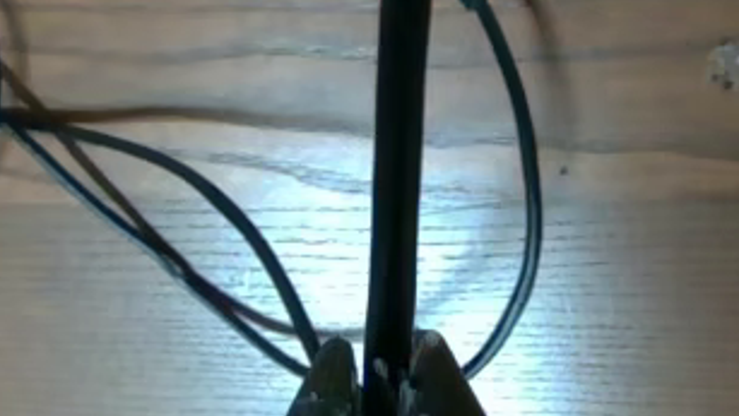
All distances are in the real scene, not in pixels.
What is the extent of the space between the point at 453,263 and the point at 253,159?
0.249 ft

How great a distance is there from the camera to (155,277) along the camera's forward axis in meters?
0.290

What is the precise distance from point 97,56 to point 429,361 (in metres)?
0.203

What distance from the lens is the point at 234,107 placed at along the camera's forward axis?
10.10 inches

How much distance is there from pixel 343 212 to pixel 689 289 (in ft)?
0.381

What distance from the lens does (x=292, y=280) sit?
0.280m

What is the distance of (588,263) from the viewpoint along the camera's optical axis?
0.259 m

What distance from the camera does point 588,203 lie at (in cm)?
25.0

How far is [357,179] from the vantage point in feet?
0.855

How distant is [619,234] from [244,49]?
0.135 m

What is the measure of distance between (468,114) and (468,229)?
0.040 m

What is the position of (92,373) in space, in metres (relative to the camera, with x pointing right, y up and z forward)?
(-0.108, -0.064, 0.314)

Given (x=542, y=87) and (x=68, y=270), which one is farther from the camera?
(x=68, y=270)

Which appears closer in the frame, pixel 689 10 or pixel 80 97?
pixel 689 10

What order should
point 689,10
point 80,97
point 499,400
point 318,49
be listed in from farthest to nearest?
point 499,400, point 80,97, point 318,49, point 689,10

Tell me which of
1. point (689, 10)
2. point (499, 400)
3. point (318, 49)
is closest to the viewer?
point (689, 10)

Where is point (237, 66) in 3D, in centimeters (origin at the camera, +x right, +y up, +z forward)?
(-4.3, 4.6, 25.0)

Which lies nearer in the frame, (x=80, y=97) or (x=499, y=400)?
(x=80, y=97)

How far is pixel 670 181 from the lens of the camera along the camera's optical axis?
0.243 meters

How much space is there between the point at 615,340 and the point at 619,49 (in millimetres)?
101

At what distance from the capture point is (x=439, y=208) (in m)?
0.259

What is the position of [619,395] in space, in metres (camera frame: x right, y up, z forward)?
(0.087, -0.064, 0.278)

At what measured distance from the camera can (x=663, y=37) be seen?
225 mm
